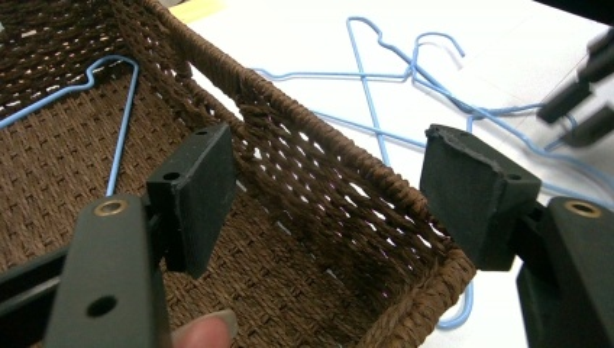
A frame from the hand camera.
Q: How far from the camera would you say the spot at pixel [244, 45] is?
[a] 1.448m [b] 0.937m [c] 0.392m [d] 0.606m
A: [c]
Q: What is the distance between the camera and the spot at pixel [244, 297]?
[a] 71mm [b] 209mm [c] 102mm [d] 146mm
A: [b]
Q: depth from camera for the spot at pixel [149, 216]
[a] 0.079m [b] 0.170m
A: [a]
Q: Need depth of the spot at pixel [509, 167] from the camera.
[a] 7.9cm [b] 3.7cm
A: [a]
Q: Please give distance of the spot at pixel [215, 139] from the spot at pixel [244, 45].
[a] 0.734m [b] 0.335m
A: [b]
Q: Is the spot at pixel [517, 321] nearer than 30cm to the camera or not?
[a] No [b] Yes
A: [b]
